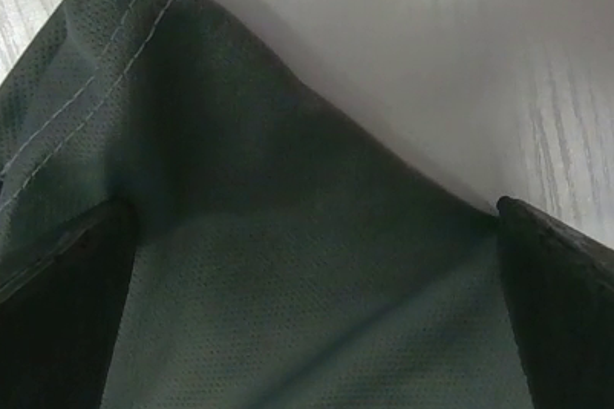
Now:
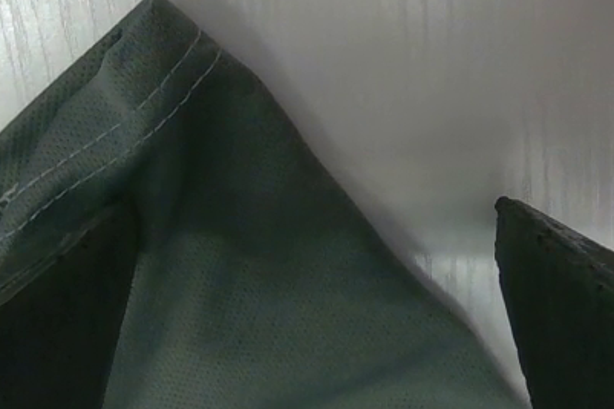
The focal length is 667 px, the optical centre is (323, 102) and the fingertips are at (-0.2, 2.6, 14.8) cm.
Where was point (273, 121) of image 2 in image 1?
[250, 49]
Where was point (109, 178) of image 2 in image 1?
[94, 139]
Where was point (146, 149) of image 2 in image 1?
[120, 98]
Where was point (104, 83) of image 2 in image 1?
[76, 37]
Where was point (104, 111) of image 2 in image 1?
[81, 67]
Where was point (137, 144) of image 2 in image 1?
[109, 93]
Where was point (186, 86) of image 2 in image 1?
[148, 21]
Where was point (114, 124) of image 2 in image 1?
[88, 78]
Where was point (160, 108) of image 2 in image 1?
[126, 50]
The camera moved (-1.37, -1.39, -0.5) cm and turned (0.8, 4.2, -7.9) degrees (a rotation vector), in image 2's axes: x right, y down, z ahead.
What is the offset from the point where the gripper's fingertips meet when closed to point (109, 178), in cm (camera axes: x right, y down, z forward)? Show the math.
In image 1: (94, 139)
Lens distortion: small
Without the rotation = (94, 139) rotated by (-0.8, -4.2, 7.9) degrees = (34, 113)
Disparity in x = 34 - 109 = -75 px
Pixels from centre = 34 - 323 = -289 px
Depth = (focal length * move right - pixels from centre * move ahead) / disparity = (667 * (-1.37) - (-289) * (-0.5)) / (-75) = (-913.79 - 144.5) / (-75) = -1058.29 / (-75) = 14.1 cm
Right of the camera = (x - centre x) * depth / focal length = (109 - 323) * 14.1 / 667 = -4.5 cm
Down from the camera = (y - centre y) * depth / focal length = (178 - 102) * 14.1 / 667 = 1.6 cm
Offset = (right, down, depth) - fingertips = (-4.5, 1.6, 14.1) - (-0.2, 2.6, 14.8) = (-4.3, -1.0, -0.7) cm
Between the fingers? maybe
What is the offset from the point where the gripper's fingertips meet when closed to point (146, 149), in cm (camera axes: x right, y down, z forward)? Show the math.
In image 1: (120, 98)
Lens distortion: small
Without the rotation = (120, 98) rotated by (-0.8, -4.2, 7.9) degrees = (67, 75)
Disparity in x = 67 - 146 = -79 px
Pixels from centre = 67 - 323 = -256 px
Depth = (focal length * move right - pixels from centre * move ahead) / disparity = (667 * (-1.37) - (-256) * (-0.5)) / (-79) = (-913.79 - 128) / (-79) = -1041.79 / (-79) = 13.2 cm
Right of the camera = (x - centre x) * depth / focal length = (146 - 323) * 13.2 / 667 = -3.5 cm
Down from the camera = (y - centre y) * depth / focal length = (149 - 102) * 13.2 / 667 = 0.9 cm
Offset = (right, down, depth) - fingertips = (-3.5, 0.9, 13.2) - (-0.2, 2.6, 14.8) = (-3.3, -1.7, -1.6) cm
Between the fingers? no
